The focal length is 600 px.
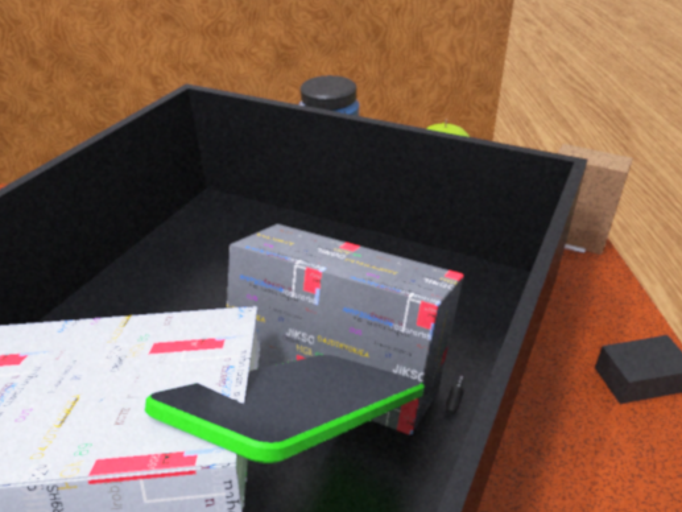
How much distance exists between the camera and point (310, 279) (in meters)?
0.391

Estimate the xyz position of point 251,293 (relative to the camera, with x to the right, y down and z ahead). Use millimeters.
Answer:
(-62, 26, 415)

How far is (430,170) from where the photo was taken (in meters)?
0.543

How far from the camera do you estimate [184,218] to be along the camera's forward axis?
640mm

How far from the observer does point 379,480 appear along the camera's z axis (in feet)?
1.264

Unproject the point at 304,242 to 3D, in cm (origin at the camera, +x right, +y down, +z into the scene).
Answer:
(-2.7, -1.0, 43.4)

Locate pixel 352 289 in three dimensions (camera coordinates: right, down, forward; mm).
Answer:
(7, 22, 379)

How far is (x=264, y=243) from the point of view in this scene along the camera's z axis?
0.422m

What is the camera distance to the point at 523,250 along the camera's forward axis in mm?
545

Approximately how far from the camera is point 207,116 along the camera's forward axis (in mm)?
628

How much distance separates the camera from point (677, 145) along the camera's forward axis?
8.330 ft

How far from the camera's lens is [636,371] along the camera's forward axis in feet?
1.400
